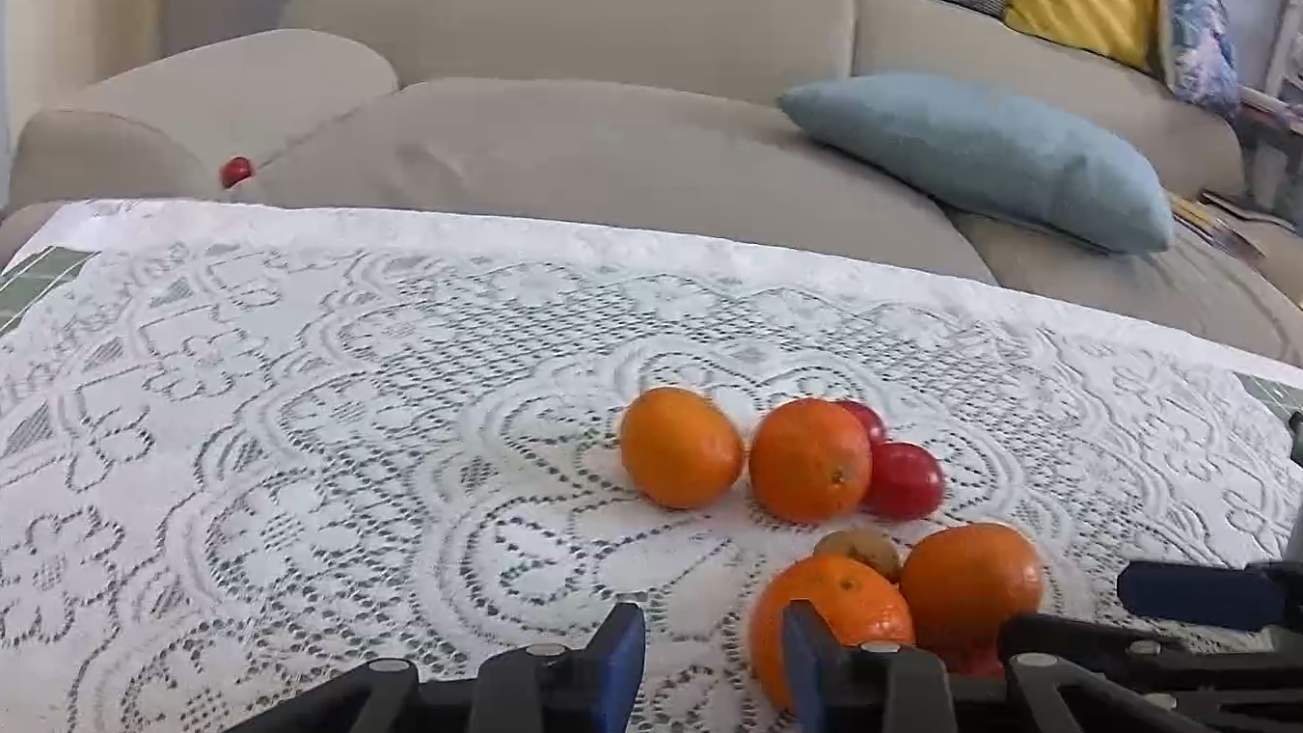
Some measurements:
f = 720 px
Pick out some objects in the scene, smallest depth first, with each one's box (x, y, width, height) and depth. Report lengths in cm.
orange fruit: [748, 556, 166, 155]; 18.2 cm
orange fruit: [899, 523, 145, 134]; 19.8 cm
orange fruit: [620, 388, 125, 121]; 23.6 cm
orange fruit: [749, 399, 123, 126]; 24.1 cm
beige cushion: [11, 30, 385, 177]; 50.2 cm
beige cushion: [248, 79, 745, 202]; 60.3 cm
blue pillow: [780, 73, 394, 181]; 67.1 cm

